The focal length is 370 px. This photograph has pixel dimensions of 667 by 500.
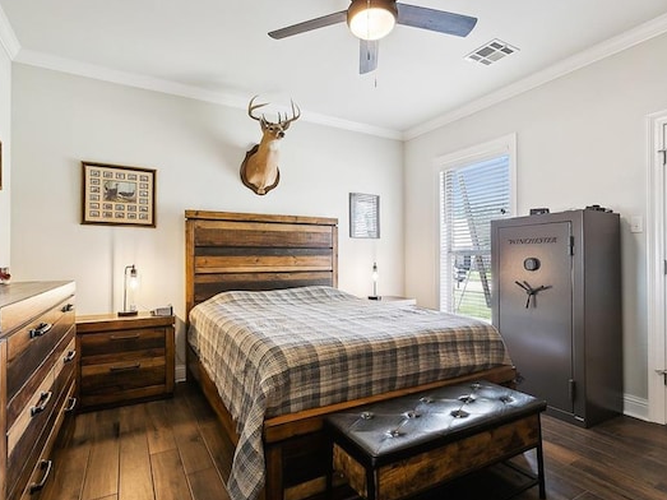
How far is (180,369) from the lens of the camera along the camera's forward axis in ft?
11.5

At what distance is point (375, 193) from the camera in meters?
4.81

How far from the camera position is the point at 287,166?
4.15m

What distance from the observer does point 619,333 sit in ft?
9.44

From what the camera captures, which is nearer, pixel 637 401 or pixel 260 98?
pixel 637 401

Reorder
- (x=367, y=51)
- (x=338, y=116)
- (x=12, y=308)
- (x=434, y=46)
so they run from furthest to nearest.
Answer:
(x=338, y=116)
(x=434, y=46)
(x=367, y=51)
(x=12, y=308)

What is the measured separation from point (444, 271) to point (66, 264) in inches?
152

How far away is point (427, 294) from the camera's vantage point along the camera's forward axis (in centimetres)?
466

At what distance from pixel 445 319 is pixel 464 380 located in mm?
468

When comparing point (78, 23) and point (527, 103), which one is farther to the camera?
point (527, 103)

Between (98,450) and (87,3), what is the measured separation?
2873mm

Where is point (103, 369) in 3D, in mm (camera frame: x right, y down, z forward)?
(-1759, 915, 2808)

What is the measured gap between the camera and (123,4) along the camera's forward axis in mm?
2445

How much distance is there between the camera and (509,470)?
6.75ft

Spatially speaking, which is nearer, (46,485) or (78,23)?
(46,485)

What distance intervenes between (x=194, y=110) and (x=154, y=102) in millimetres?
357

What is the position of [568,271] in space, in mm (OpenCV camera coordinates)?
(1717, 155, 2738)

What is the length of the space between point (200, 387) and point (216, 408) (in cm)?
82

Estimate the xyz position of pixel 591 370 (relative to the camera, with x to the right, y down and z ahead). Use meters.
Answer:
(1.83, 0.86, 2.66)

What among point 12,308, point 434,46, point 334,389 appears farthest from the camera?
point 434,46

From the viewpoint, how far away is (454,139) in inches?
170

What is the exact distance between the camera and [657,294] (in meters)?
2.70

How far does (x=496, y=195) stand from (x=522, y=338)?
1564 mm
